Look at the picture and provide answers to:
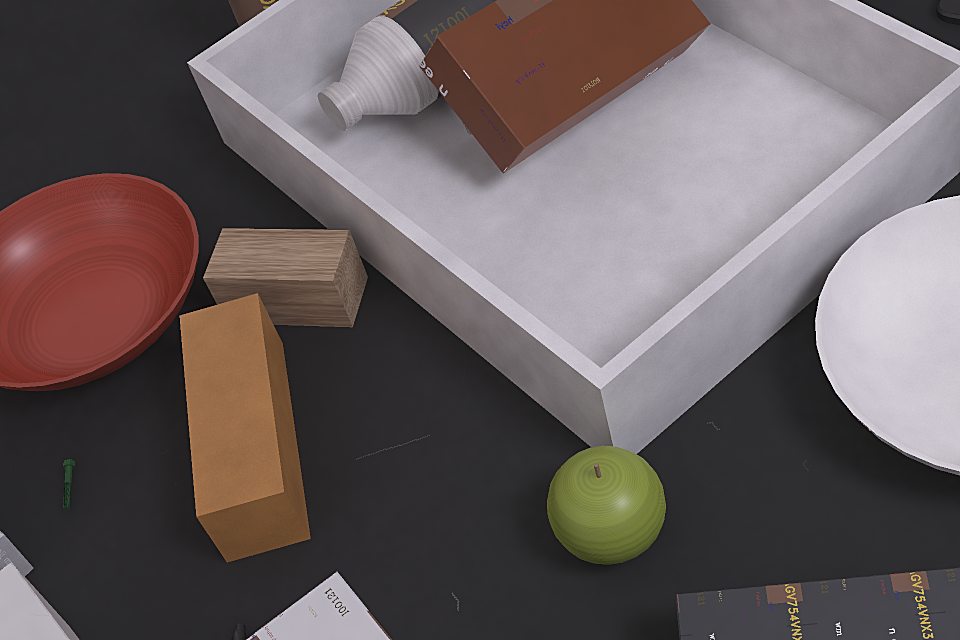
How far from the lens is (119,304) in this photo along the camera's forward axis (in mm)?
936

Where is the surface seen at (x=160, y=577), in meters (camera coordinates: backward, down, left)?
(-0.804, 0.142, 0.176)

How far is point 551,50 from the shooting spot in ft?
2.947

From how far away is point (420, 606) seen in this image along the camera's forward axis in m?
0.761

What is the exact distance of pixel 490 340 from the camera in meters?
0.824

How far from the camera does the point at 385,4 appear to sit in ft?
3.404

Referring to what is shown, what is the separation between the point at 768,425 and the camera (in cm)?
78.8

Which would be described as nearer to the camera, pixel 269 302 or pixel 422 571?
pixel 422 571

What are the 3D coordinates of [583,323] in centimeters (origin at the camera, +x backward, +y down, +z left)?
(-85.3, 0.2, -6.1)

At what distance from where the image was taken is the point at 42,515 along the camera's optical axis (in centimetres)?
84.7

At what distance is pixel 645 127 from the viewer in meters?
0.944

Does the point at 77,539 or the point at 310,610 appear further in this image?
the point at 77,539

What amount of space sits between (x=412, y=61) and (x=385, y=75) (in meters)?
0.020

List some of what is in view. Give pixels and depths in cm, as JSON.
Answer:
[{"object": "bottle", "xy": [393, 61], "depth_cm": 94.5}, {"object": "bowl", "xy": [90, 277], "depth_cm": 95.7}]

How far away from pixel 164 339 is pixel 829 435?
412 millimetres

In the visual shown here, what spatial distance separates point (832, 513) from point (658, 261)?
7.76 inches

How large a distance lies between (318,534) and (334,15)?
0.391 meters

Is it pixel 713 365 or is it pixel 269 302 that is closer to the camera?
pixel 713 365
